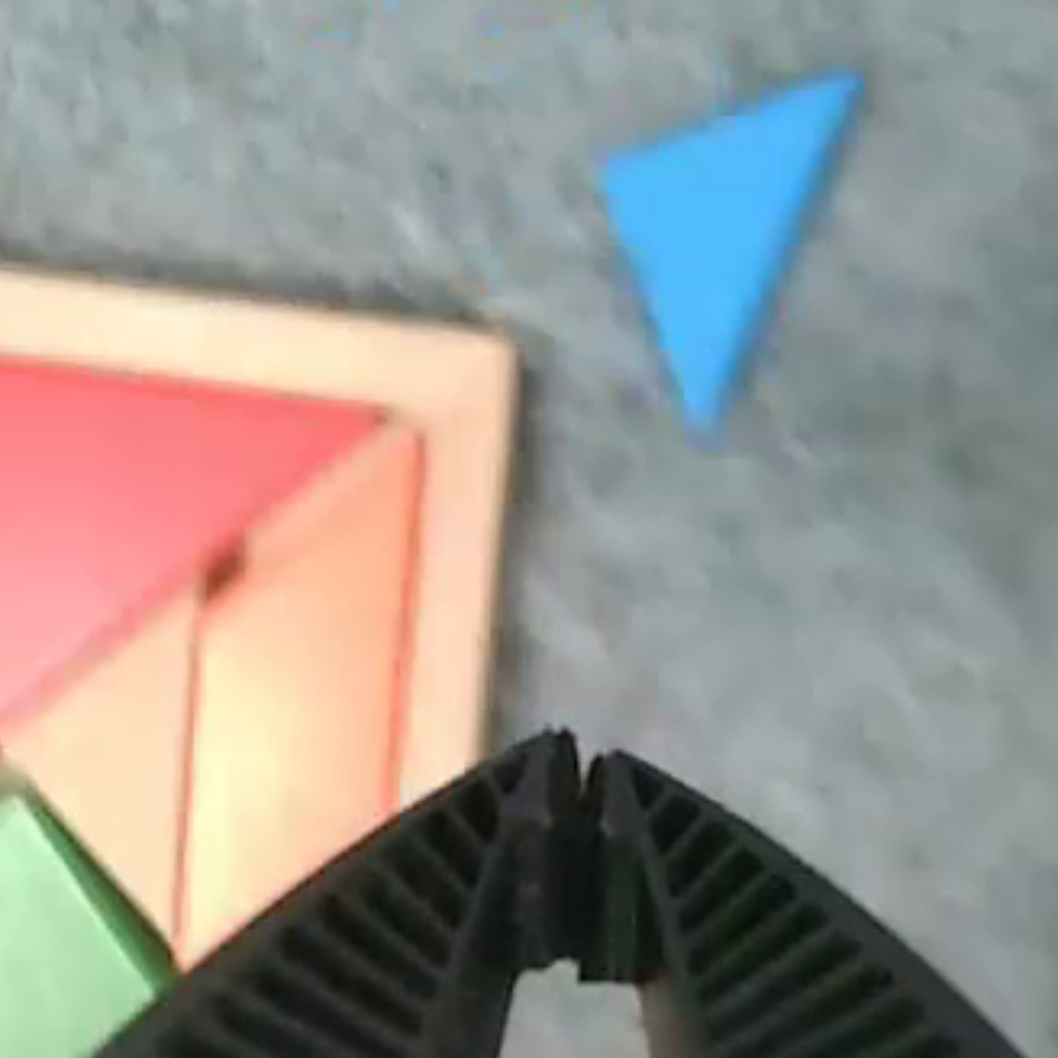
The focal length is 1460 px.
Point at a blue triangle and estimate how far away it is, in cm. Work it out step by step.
Location: (727, 217)
Edges: (602, 171), (793, 257)
Span in the image = √((793 − 602)² + (257 − 171)²) = 209 px
True span ≈ 2.7 cm
Distance = focal length × true span ÷ span in the image = 1460 × 2.7 ÷ 209 = 18.9 cm
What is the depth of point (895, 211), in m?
0.193
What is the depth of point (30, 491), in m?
0.189
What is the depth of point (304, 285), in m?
0.195
